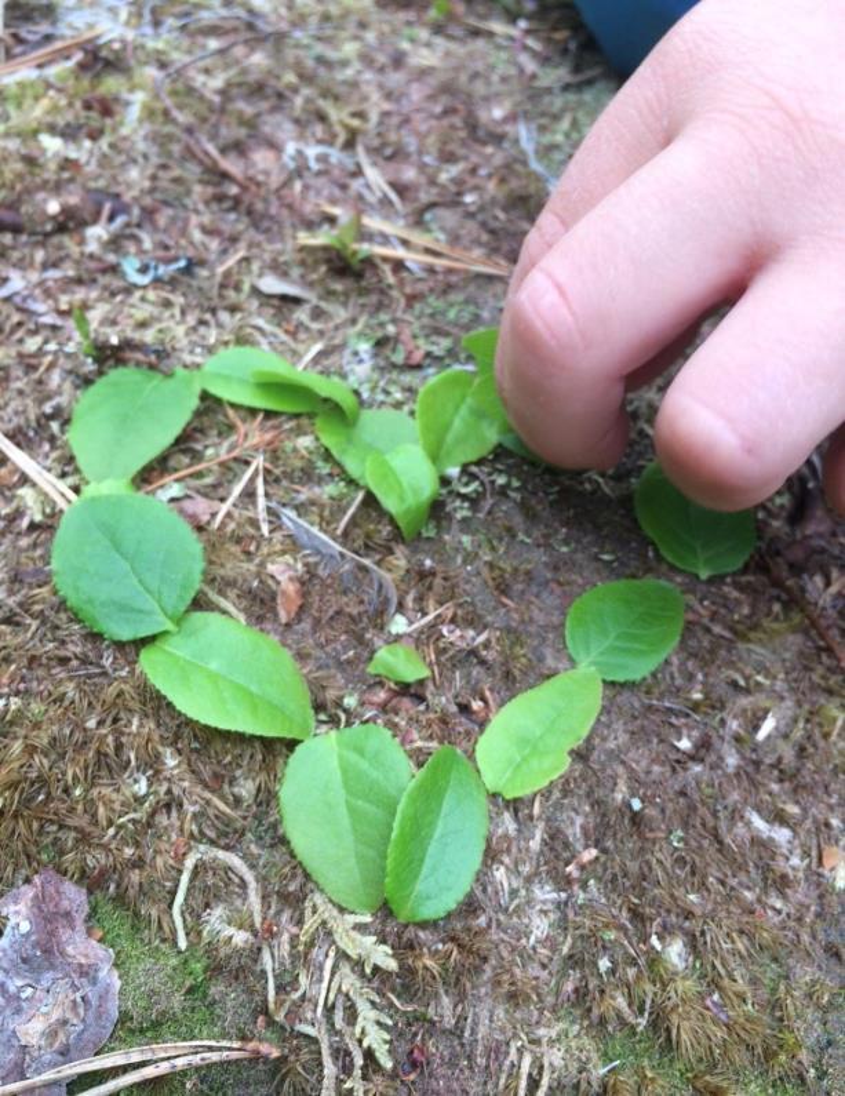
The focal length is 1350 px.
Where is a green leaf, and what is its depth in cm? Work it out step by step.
Location: (345, 809)
Edges: (342, 905), (348, 727)
Apparent span = √((348 − 342)² + (905 − 727)²) = 178 px
True span ≈ 2.2 cm
Depth = focal length × true span / apparent span = 1350 × 2.2 / 178 = 16.7 cm
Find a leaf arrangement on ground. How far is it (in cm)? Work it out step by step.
Location: (268, 687)
Edges: (69, 439), (576, 742)
Apparent span = √((576 − 69)² + (742 − 439)²) = 591 px
True span ≈ 7.8 cm
Depth = focal length × true span / apparent span = 1350 × 7.8 / 591 = 17.8 cm
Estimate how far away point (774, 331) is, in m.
0.158
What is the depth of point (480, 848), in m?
0.165
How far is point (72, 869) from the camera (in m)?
0.159
